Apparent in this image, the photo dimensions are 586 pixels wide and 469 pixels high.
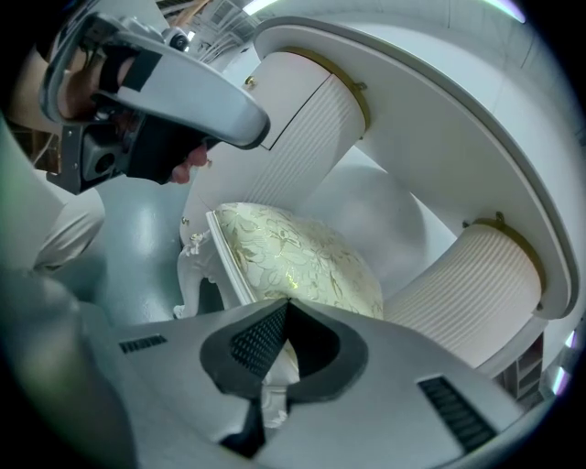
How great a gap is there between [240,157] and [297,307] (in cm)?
33.4

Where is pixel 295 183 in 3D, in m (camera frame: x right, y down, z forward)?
(0.011, -0.130, 0.365)

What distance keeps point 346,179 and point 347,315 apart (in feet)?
2.29

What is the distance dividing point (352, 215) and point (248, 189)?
50.7cm

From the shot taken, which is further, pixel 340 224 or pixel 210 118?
pixel 340 224

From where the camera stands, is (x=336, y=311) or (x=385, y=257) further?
(x=385, y=257)

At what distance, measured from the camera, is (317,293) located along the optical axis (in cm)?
12.6

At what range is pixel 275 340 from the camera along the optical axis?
8.5 centimetres

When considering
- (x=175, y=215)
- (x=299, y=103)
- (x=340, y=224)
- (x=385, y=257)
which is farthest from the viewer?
(x=340, y=224)

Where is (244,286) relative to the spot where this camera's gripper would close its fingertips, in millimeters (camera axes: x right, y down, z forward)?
(-35, -3, 8)

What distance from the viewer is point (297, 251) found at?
145 mm

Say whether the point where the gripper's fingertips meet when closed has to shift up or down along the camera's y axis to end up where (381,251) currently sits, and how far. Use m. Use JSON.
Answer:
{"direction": "down", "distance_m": 0.041}

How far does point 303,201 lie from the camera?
461 mm

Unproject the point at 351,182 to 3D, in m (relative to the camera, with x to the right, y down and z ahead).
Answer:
(0.299, -0.241, 0.636)

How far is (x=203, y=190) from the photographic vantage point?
35.4 centimetres

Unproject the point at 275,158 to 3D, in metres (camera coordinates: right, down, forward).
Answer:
(-0.038, -0.171, 0.299)

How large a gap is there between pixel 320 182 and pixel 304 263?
0.36 meters

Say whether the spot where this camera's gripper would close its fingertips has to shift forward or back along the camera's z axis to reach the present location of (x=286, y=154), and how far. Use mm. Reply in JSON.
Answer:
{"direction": "forward", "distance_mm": 191}

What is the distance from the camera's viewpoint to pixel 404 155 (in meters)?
0.32

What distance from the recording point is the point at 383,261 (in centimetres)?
55.5

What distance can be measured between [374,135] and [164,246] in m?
0.84

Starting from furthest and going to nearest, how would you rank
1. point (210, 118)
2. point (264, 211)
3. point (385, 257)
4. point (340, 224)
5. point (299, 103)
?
1. point (340, 224)
2. point (385, 257)
3. point (299, 103)
4. point (264, 211)
5. point (210, 118)

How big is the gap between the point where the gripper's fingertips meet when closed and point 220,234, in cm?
8.2

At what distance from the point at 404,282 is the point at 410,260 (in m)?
0.10

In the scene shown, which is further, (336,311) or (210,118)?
(336,311)

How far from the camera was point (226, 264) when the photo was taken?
0.390 ft

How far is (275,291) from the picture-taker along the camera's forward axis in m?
0.12
